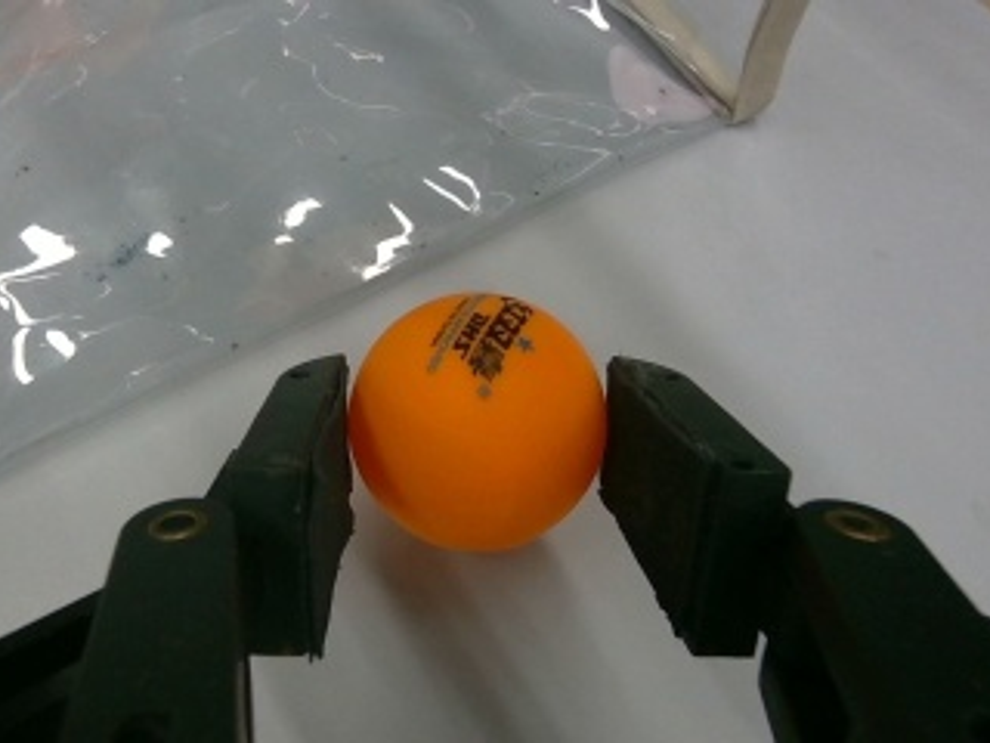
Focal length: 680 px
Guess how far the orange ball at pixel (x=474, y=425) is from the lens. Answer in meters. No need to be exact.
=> The camera is 0.08 meters from the orange ball at pixel (x=474, y=425).
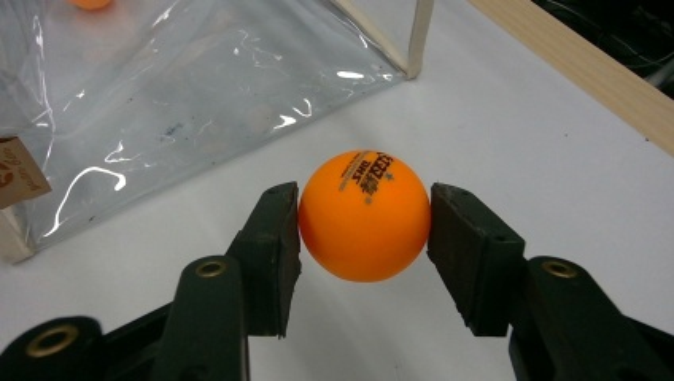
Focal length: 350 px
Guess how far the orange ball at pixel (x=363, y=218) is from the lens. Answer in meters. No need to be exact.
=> The camera is 0.08 meters from the orange ball at pixel (x=363, y=218).
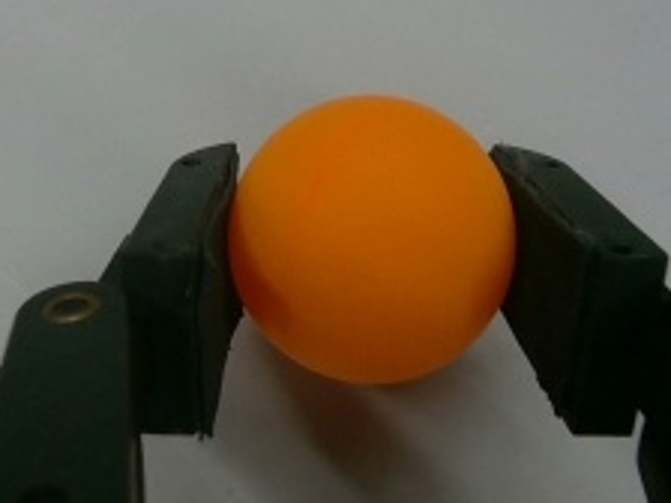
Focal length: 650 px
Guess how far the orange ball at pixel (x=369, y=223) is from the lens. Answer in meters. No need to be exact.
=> The camera is 0.07 meters from the orange ball at pixel (x=369, y=223).
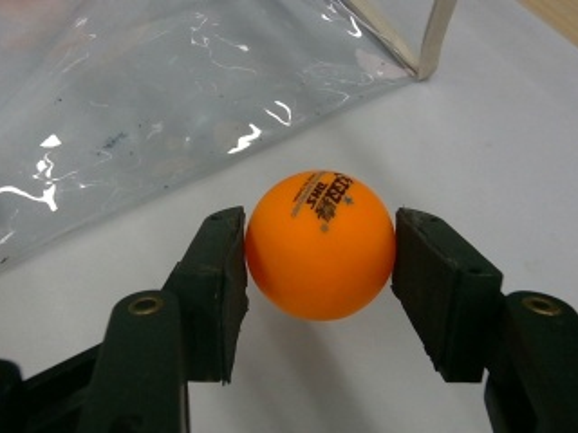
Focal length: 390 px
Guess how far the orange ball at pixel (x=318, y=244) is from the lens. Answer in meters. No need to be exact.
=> The camera is 0.08 meters from the orange ball at pixel (x=318, y=244).
